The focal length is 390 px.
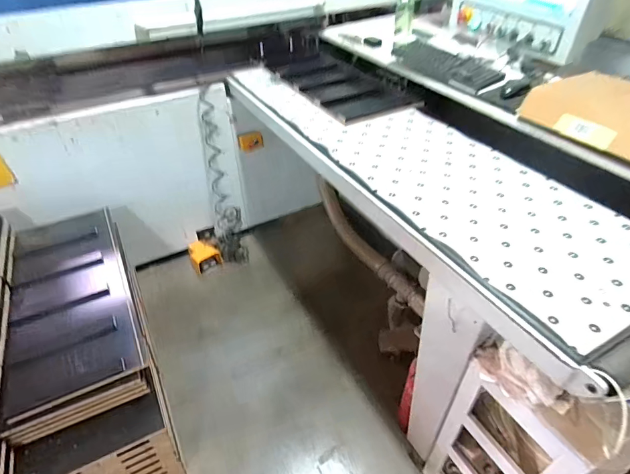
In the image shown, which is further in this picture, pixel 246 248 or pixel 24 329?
pixel 246 248

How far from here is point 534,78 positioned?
3.964 ft

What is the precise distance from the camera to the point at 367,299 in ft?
5.838

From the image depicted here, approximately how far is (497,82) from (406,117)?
283 millimetres

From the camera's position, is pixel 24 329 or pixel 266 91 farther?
pixel 266 91

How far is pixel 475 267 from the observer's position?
0.846 meters

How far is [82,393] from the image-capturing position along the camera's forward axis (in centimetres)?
105.2

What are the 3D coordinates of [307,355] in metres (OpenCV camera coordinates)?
(-0.031, 0.492, 1.608)

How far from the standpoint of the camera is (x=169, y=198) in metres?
1.942

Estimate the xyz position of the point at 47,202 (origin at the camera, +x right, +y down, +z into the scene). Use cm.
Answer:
(-116.7, -14.6, 170.5)

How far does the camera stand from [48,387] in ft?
3.396

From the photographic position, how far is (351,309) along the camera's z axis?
1.842 metres

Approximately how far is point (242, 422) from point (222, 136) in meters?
1.227

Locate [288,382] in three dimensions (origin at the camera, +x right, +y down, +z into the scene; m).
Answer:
(-0.106, 0.588, 1.563)

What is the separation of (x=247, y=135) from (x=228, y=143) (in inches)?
3.86

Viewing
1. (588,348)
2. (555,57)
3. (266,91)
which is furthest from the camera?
(266,91)

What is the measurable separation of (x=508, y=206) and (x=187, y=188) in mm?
1467

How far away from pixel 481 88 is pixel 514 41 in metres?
0.192

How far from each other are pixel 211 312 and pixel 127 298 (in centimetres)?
68.2

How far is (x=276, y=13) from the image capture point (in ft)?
5.364

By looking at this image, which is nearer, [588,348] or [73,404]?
[588,348]

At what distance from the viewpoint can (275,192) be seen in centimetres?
206.0

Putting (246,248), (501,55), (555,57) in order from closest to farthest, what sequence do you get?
(555,57), (501,55), (246,248)
